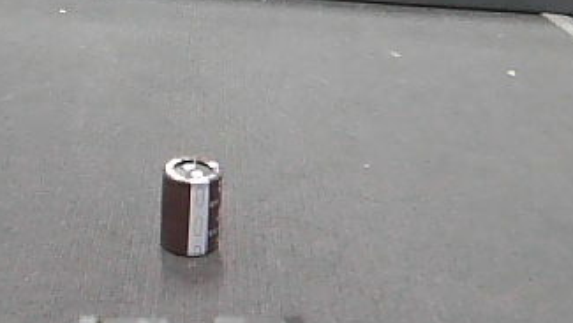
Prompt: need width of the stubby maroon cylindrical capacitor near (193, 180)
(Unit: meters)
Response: ~0.028 meters.

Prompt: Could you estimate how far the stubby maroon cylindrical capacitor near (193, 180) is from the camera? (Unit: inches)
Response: ~16.5 inches.

